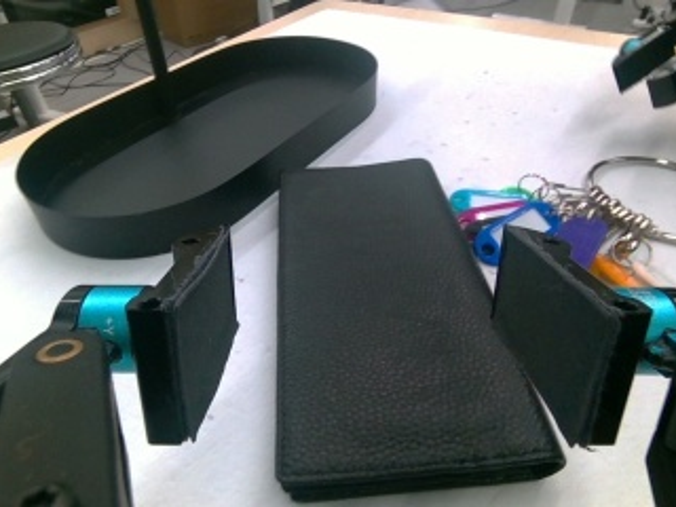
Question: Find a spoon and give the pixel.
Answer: This image doesn't seem to have a spoon in it.

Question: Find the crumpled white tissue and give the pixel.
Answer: This image doesn't seem to have a crumpled white tissue in it.

